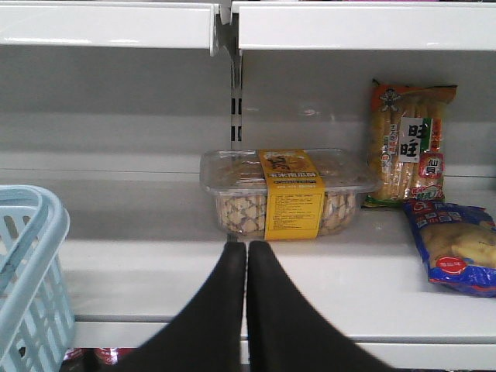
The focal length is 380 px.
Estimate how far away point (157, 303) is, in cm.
42.2
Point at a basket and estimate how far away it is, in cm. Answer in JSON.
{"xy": [36, 318], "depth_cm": 30.2}
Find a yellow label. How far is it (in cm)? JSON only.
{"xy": [295, 184], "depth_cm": 48.8}
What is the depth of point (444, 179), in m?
0.699
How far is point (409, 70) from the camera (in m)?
0.626
